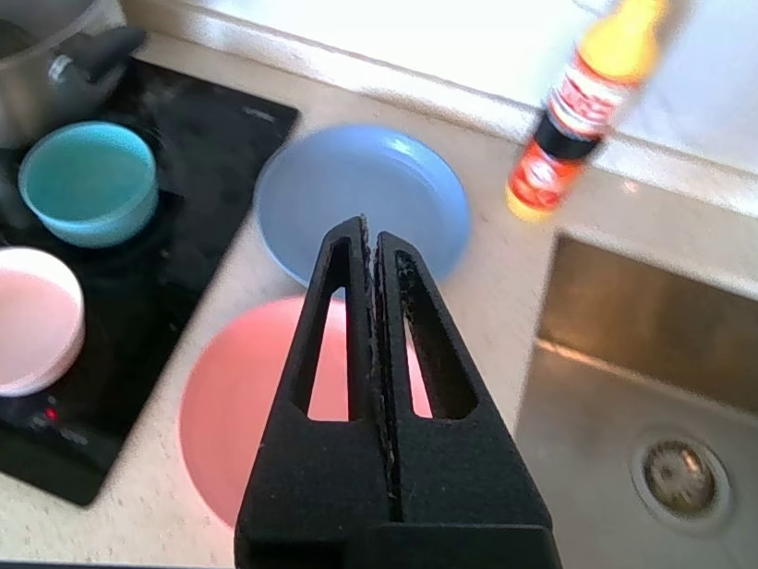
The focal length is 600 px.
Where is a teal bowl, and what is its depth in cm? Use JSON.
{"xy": [90, 168], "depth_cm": 56.0}
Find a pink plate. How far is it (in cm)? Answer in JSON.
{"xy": [237, 369], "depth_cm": 49.4}
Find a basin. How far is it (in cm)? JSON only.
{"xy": [705, 431], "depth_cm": 71.4}
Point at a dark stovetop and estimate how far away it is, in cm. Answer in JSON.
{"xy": [44, 436], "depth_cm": 46.7}
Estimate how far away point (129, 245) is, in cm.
55.6
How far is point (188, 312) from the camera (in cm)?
52.7
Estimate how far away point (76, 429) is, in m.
0.472
